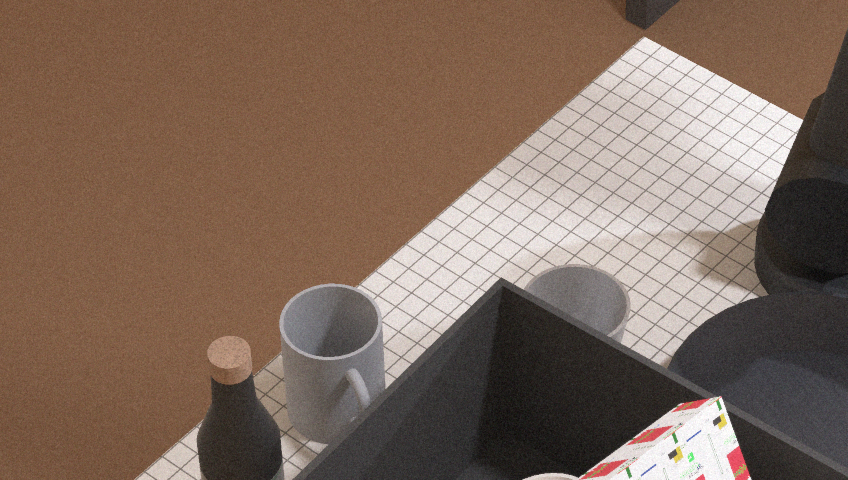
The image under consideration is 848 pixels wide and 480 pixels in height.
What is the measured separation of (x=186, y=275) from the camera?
341.7 cm

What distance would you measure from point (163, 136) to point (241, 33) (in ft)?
0.72

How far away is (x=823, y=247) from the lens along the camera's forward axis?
2.17 meters

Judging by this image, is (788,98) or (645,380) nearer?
(645,380)

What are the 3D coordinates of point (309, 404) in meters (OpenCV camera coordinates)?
(-0.088, 0.126, 2.109)

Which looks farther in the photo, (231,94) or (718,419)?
(231,94)

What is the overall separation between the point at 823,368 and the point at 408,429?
374mm

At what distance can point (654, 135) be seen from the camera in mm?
2366

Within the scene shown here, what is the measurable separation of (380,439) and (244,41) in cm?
180.7

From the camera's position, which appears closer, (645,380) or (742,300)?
(645,380)

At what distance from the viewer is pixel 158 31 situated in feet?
12.24

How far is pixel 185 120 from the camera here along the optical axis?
3610 millimetres

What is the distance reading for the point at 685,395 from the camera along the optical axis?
6.406 feet

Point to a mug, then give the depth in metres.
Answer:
(330, 380), 2.082 metres

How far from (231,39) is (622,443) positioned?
69.91 inches

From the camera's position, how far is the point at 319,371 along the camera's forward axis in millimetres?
2075

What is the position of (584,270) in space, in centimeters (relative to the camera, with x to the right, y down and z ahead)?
(12.6, 2.4, 215.1)

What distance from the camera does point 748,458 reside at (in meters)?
1.95
